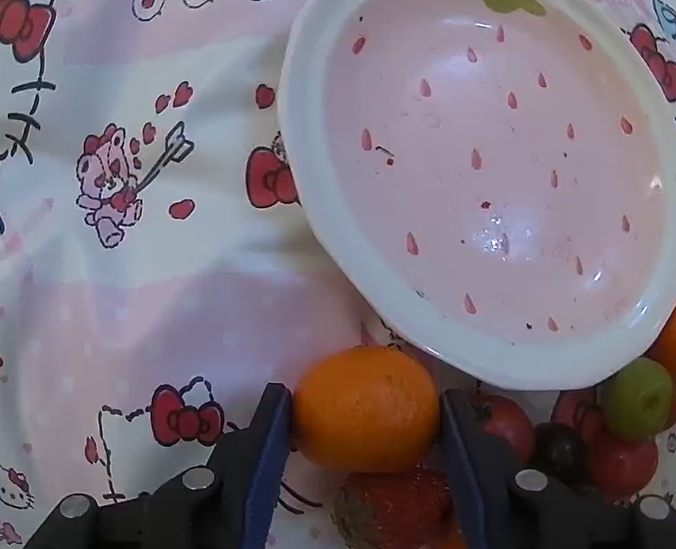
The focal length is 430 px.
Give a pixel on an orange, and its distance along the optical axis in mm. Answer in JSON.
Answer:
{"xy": [366, 394], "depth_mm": 104}

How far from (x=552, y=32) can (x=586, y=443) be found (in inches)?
7.72

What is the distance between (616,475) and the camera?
130mm

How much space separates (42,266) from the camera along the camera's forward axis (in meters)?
0.114

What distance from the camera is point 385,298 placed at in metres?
0.124

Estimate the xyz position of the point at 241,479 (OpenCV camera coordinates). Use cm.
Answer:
(-1.9, 4.0, 7.6)

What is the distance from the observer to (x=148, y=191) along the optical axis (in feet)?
0.442

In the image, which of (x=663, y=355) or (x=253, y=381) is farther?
(x=663, y=355)

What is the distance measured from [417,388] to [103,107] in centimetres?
14.4

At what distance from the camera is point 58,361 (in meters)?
0.110

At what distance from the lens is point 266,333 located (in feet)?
0.419

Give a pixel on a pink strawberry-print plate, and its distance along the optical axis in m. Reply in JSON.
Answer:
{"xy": [305, 123], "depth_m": 0.128}

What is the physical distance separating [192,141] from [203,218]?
0.028 meters

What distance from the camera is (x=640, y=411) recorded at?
0.395 feet

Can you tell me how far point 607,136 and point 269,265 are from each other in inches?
6.98

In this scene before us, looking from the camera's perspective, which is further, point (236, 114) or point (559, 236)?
point (559, 236)

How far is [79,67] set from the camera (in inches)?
4.92

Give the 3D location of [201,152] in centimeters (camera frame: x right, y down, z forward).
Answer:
(-4.7, -4.2, 13.6)

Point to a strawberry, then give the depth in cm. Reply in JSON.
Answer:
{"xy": [395, 511], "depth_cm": 10.9}

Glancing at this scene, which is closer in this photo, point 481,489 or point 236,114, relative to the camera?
point 481,489
